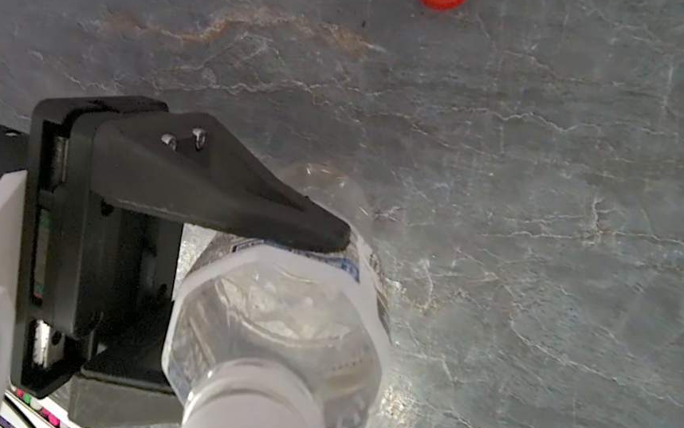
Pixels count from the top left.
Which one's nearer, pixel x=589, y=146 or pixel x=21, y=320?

Pixel x=21, y=320

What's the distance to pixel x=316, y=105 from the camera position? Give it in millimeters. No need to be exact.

304 millimeters

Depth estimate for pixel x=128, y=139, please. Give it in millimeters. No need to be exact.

154 millimeters

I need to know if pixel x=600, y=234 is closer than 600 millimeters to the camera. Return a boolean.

True

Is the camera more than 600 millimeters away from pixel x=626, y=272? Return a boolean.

False

